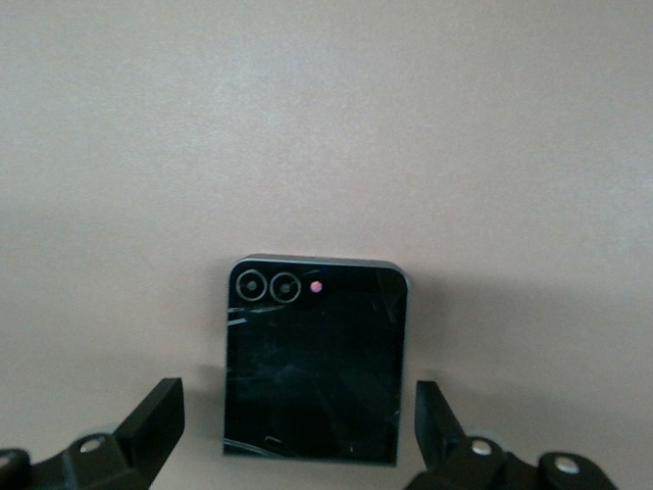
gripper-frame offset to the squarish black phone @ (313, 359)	Right: 0.2 inches, up: 0.6 inches and back: 0.1 inches
